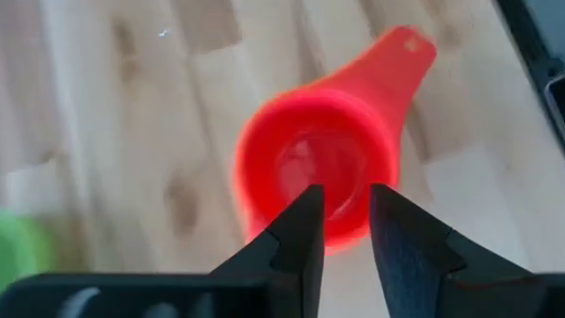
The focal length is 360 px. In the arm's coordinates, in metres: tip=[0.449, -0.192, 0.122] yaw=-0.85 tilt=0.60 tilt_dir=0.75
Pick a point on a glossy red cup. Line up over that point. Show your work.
Glossy red cup: at (321, 168)
Where the gripper would land: (341, 214)
Gap right in the image ≈ -0.011 m
Gap up in the image ≈ 0.027 m
Image right, in the arm's axes = (cos(yaw), sin(yaw)) = (cos(-0.85), sin(-0.85)) = (0.660, -0.751)
Image up, in the arm's axes = (-sin(yaw), cos(yaw)) = (0.751, 0.660)
Move = gap right × image right + gap up × image up = -0.011 × (0.660, -0.751) + 0.027 × (0.751, 0.660) = (0.013, 0.026) m
Goal = tip + move = (0.449, -0.192) + (0.013, 0.026) = (0.462, -0.166) m
Length of the move = √(0.013² + 0.026²) = 0.029 m
Lined up already (within 0.02 m)? 0.029 ≥ 0.02, so no
